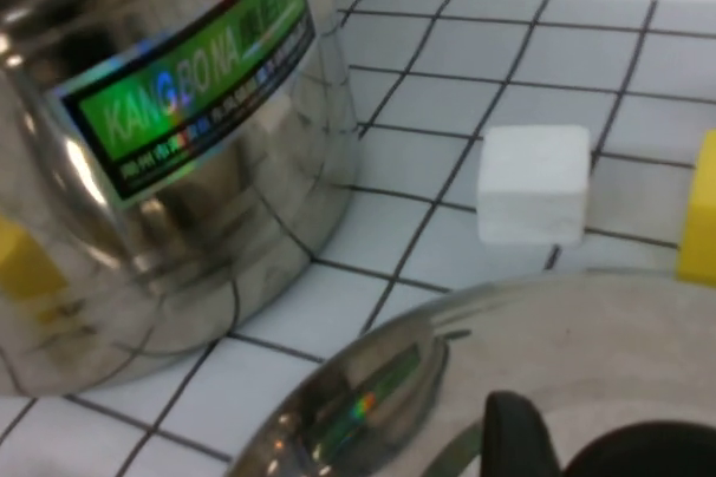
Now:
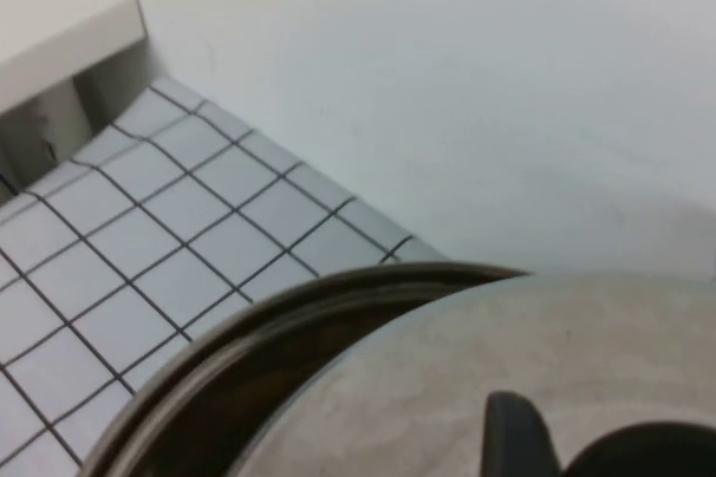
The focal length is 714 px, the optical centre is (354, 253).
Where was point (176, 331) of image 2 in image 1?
out of view
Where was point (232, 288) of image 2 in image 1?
out of view
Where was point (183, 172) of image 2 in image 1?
out of view
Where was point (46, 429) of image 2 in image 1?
out of view
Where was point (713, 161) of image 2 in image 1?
out of view
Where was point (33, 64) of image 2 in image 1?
out of view
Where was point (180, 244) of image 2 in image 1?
out of view
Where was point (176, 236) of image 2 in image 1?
out of view
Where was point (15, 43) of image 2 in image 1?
out of view
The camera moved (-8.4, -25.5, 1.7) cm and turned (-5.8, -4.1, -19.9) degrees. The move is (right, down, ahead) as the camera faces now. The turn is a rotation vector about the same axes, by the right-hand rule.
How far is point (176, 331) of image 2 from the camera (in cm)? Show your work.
Match in image 1: out of view, so can't triangulate
Estimated depth ≈ 40.8 cm
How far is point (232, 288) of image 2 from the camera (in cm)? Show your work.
Match in image 1: out of view, so can't triangulate
Estimated depth ≈ 42.8 cm
